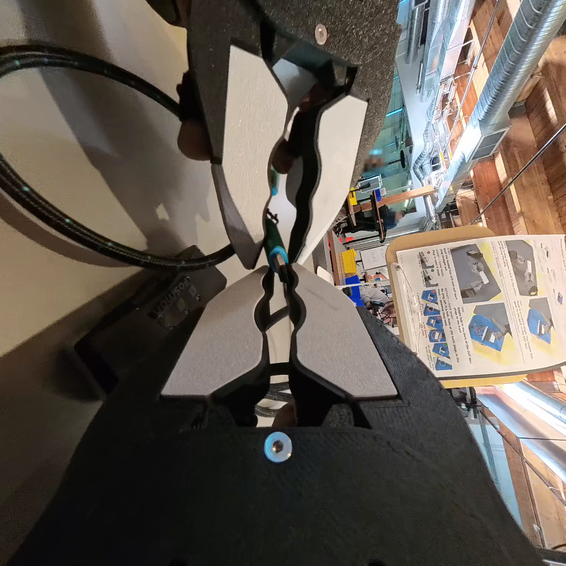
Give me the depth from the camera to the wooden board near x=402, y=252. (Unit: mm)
About 547 millimeters from the camera.

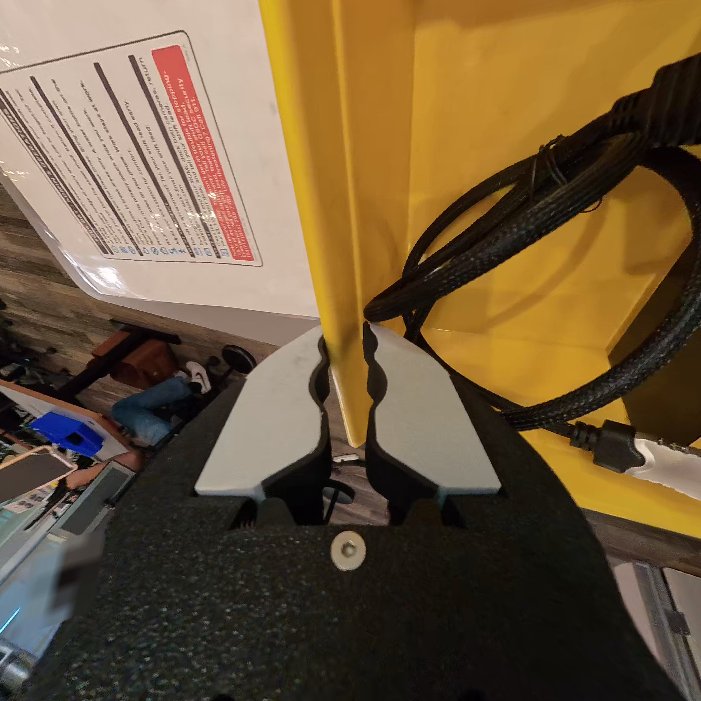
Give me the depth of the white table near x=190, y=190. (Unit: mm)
About 205 millimeters from the camera.

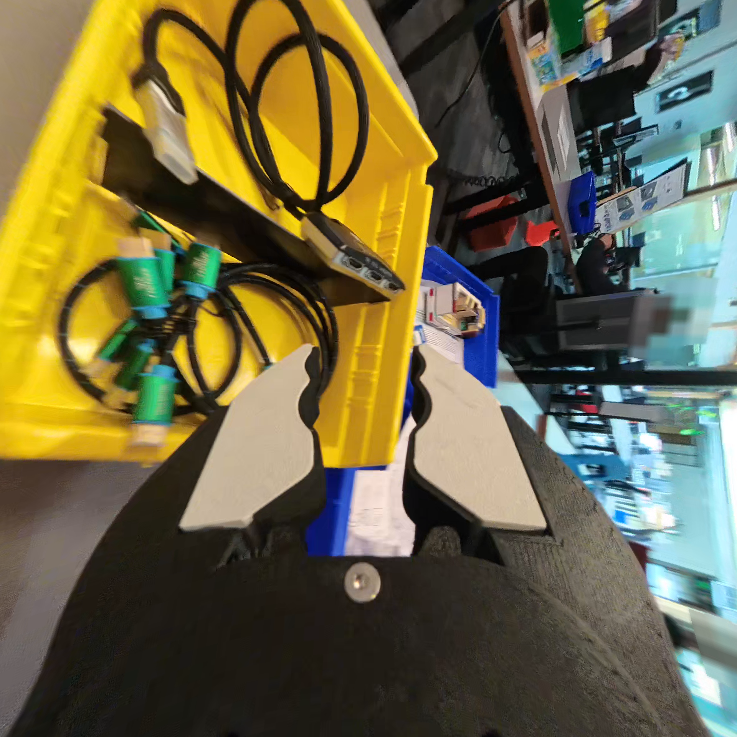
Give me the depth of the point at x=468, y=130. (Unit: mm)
About 2567 millimeters from the camera.

